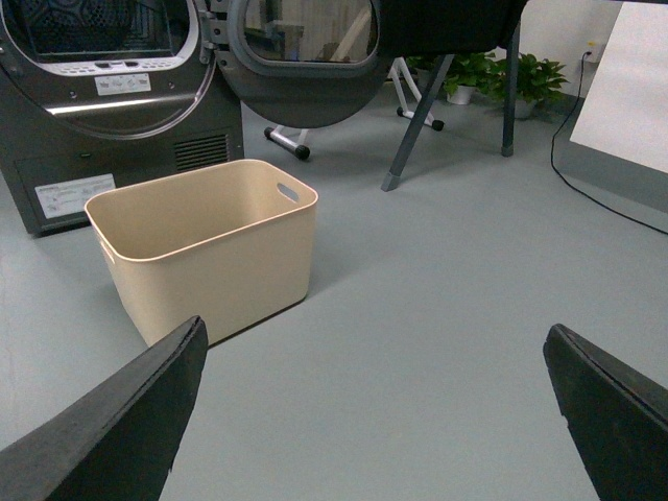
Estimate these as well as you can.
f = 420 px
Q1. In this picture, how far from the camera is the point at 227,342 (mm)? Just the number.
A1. 829

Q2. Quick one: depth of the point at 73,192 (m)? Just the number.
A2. 1.098

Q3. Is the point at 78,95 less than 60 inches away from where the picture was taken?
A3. yes

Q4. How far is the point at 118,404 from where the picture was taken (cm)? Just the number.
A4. 6.9

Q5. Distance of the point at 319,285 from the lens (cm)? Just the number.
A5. 100.9

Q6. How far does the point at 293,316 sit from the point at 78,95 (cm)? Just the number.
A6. 77.1

